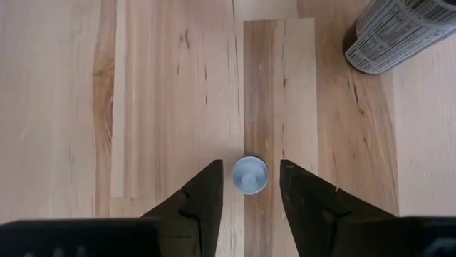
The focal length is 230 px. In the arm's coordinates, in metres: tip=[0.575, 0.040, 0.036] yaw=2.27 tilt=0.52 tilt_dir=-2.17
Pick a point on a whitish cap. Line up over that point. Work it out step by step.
Whitish cap: at (249, 177)
Going straight down, the gripper lands at: (254, 167)
Error right in the image: about -0.002 m
Error up in the image: about -0.004 m
Image right, in the arm's axes = (cos(yaw), sin(yaw)) = (cos(2.27), sin(2.27)) = (-0.644, 0.765)
Image up, in the arm's axes = (-sin(yaw), cos(yaw)) = (-0.765, -0.644)
Move = error right * image right + error up * image up = -0.002 * (-0.644, 0.765) + (-0.004) * (-0.765, -0.644) = (0.004, 0.001) m
New position = tip + move = (0.575, 0.040) + (0.004, 0.001) = (0.579, 0.041) m
Length of the move = sqrt(0.004^2 + 0.001^2) = 0.004 m
Lined up to begin with (within 0.02 m)? 0.004 < 0.02, so yes
